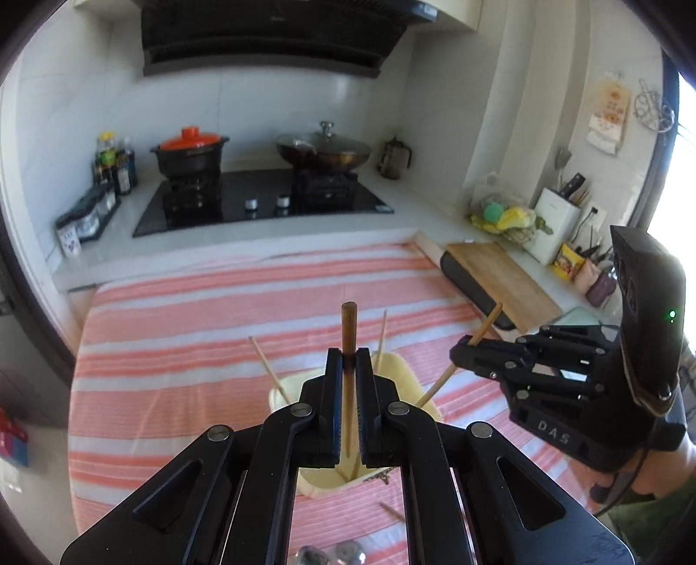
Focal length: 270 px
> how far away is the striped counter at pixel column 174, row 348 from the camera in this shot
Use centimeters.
38.5 cm.
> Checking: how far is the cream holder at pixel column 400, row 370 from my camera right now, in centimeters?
30.6 cm.
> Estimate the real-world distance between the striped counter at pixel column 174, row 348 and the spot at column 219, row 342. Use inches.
3.3 in.
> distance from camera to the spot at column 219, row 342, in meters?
0.416 m.
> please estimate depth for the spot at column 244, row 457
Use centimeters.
6.1 cm.
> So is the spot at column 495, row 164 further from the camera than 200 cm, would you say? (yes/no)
No.
